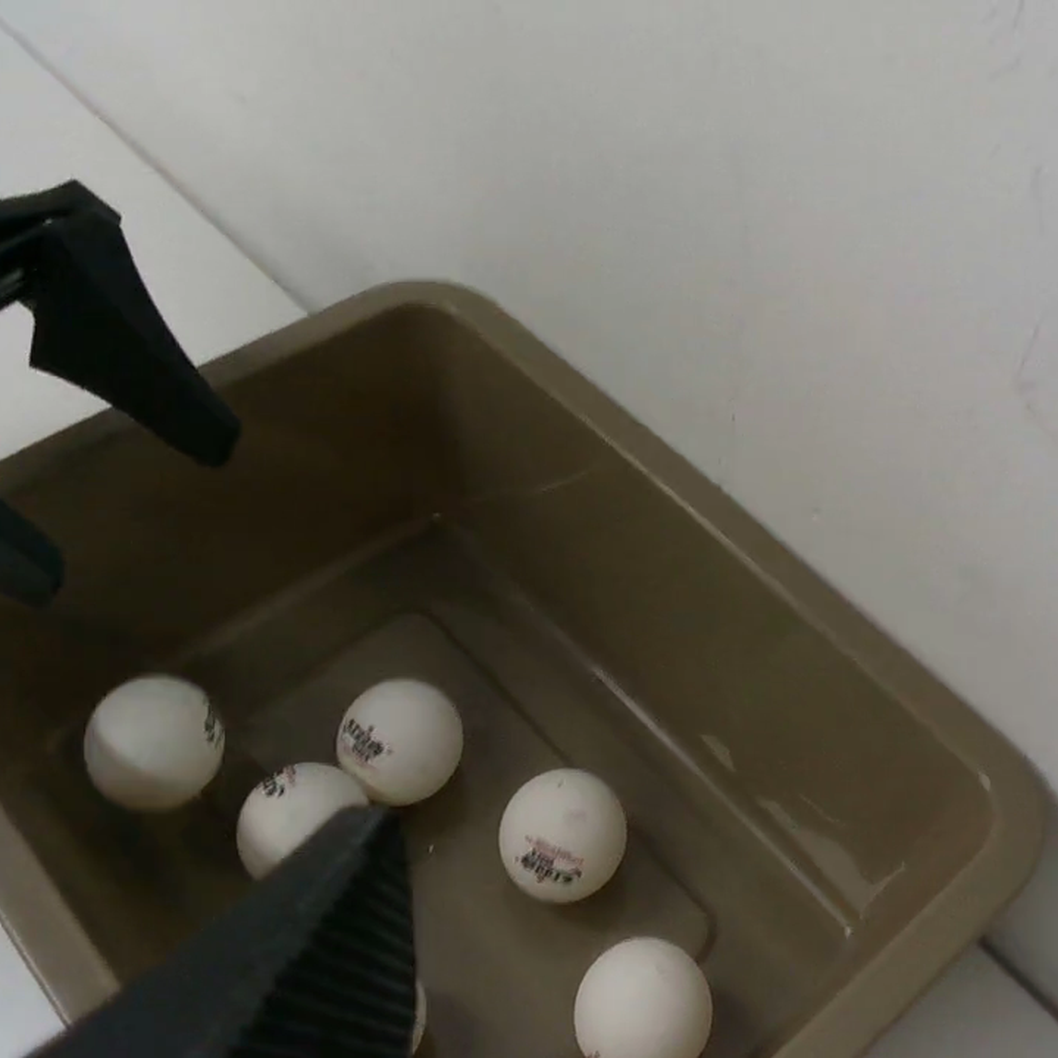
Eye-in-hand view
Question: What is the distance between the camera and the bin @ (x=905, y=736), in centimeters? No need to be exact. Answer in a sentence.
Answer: Seen from the camera, the bin @ (x=905, y=736) lies at a depth of 39 centimeters.

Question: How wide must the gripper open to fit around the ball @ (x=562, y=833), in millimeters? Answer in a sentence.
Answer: Edge to edge, the ball @ (x=562, y=833) spans 41 millimeters.

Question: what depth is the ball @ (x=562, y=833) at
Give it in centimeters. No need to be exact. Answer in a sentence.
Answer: The estimated depth of the ball @ (x=562, y=833) from the camera is 41 centimeters.

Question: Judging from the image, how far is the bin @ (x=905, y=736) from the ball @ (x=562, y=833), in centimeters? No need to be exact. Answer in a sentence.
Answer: Taking depth into account, the bin @ (x=905, y=736) and the ball @ (x=562, y=833) are 11 centimeters apart.

